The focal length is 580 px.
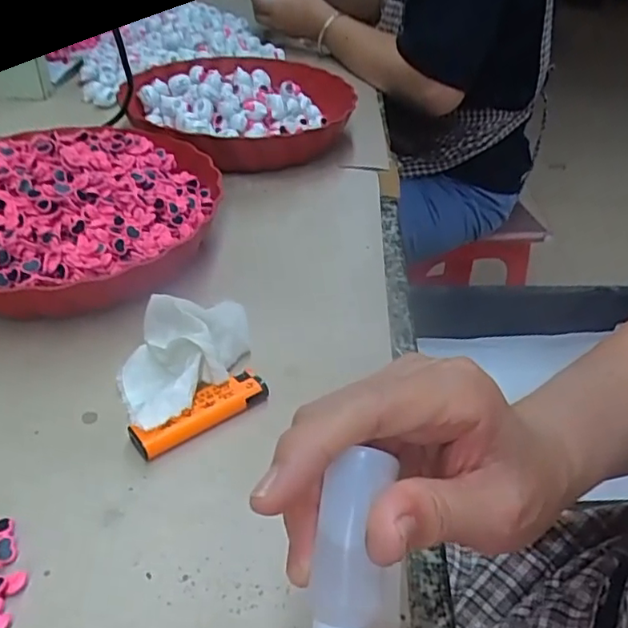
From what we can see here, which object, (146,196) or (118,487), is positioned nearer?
(118,487)

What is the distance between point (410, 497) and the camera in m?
0.172

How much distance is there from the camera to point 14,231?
391 mm

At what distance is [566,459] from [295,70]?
62.5cm

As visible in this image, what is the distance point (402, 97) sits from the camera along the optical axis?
0.822 meters

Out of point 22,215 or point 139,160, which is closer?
point 22,215

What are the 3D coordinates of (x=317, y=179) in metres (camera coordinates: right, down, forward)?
(0.004, -0.133, 0.574)

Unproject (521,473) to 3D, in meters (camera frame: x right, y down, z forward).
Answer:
(0.072, 0.055, 0.202)

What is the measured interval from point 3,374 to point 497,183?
927mm

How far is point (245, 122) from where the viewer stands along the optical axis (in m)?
0.620

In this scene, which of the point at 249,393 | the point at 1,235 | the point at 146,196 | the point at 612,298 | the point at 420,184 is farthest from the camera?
the point at 420,184

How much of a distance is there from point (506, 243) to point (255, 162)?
74.1 cm

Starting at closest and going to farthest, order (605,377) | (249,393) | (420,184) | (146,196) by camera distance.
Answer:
1. (605,377)
2. (249,393)
3. (146,196)
4. (420,184)

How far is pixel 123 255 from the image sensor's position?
0.405 metres

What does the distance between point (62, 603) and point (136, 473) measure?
70mm

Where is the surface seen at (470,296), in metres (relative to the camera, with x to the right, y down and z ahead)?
(0.191, -0.021, 0.707)

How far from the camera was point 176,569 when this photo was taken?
0.895 ft

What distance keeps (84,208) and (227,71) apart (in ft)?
1.164

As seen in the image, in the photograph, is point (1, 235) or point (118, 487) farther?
point (1, 235)

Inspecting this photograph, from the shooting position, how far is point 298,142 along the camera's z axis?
1.819ft

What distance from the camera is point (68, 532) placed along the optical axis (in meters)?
0.287

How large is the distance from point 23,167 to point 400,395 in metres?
0.367

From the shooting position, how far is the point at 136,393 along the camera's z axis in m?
0.355
